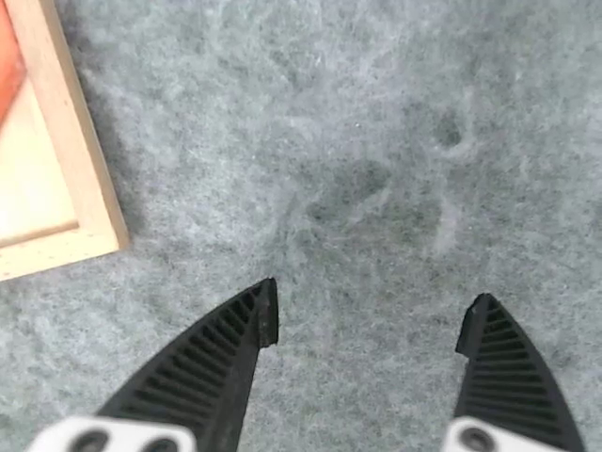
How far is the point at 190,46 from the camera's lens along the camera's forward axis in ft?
0.43

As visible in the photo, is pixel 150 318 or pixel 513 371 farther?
pixel 150 318

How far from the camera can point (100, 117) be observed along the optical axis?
0.442 feet

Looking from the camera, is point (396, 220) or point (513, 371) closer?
point (513, 371)

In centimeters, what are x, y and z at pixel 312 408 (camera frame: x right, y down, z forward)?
(0.6, 6.6, 15.0)

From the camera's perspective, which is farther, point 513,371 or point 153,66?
point 153,66

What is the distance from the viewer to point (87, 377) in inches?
5.76

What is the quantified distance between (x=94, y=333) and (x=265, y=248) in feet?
0.21

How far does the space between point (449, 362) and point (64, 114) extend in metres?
0.15

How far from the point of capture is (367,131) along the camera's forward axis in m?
0.14

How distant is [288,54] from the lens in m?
0.13

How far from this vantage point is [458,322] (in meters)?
0.15

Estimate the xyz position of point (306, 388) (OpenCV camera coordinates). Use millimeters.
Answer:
(3, 58, 149)

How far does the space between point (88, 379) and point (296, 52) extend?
129 millimetres

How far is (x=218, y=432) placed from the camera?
81 mm

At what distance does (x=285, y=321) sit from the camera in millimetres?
146

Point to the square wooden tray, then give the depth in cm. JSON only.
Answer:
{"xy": [80, 160], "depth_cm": 12.7}

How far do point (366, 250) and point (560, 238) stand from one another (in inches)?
2.61
